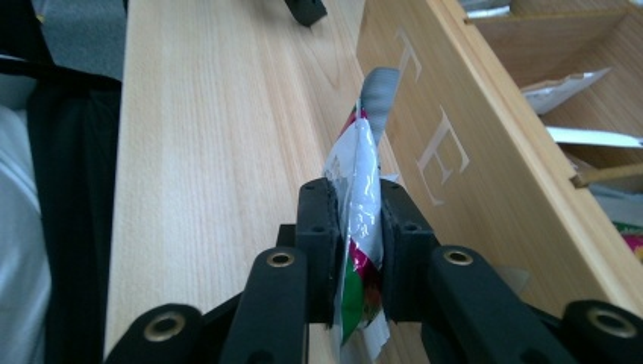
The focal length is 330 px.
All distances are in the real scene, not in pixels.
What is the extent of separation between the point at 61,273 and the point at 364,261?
0.635 feet

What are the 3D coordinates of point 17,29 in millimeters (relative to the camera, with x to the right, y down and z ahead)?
(-278, -140, 301)

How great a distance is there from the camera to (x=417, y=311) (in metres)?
0.078

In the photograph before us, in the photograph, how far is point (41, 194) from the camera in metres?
0.201

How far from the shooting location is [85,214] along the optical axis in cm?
21.1

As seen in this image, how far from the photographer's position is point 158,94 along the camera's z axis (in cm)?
19.1

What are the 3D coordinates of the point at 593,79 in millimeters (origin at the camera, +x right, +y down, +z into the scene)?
(118, -44, 141)

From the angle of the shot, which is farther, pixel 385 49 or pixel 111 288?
pixel 385 49

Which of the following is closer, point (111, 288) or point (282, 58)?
point (111, 288)

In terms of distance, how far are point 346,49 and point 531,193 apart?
0.547ft

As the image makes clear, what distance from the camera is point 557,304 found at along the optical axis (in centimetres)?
8.6

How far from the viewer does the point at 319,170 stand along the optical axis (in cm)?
17.2

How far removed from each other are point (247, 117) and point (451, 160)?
0.371ft

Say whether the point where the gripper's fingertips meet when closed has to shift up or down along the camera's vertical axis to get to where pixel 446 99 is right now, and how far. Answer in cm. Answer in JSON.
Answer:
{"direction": "up", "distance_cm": 3.7}

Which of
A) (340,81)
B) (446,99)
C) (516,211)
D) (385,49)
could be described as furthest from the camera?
(340,81)

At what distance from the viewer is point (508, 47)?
132mm

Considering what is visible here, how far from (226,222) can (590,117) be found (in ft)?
0.566

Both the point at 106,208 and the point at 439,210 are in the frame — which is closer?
the point at 439,210

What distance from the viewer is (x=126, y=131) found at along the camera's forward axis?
0.580 feet

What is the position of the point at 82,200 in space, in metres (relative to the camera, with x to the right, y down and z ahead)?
(-0.156, 0.013, 0.214)

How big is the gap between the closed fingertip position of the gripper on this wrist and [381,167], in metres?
0.069

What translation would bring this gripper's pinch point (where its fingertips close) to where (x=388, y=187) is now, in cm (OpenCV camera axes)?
(1.1, -0.5, -1.4)

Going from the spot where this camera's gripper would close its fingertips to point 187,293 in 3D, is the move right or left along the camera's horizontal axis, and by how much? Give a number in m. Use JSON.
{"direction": "left", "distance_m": 0.065}

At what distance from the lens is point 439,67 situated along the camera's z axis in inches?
4.94

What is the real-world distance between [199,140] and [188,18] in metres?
0.108

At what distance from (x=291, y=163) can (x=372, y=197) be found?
91 mm

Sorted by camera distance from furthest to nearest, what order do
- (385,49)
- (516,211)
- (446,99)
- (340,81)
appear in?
(340,81) → (385,49) → (446,99) → (516,211)
